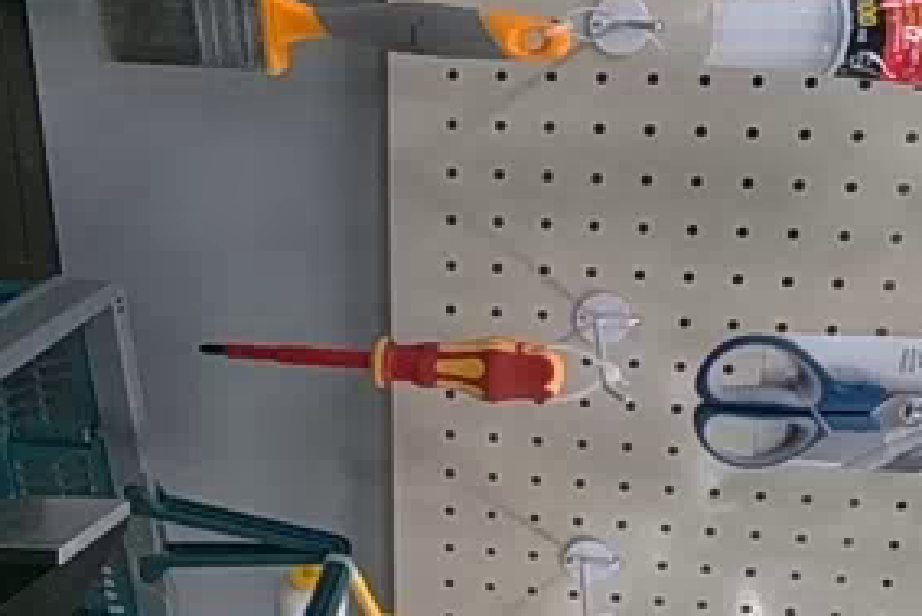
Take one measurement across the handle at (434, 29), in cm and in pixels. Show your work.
Real size: about 11.9 cm
Endpoints: (316, 18), (572, 43)
Apparent size = sqrt((572 - 316)^2 + (43 - 18)^2) = 257 px
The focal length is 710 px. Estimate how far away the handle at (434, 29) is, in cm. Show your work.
Depth = focal length * real size / apparent size = 710 * 11.9 / 257 = 32.9 cm
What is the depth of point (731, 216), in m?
0.413
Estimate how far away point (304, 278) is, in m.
0.487
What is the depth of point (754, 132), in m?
0.401
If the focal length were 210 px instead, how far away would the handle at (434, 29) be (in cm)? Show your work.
Depth = focal length * real size / apparent size = 210 * 11.9 / 257 = 9.7 cm
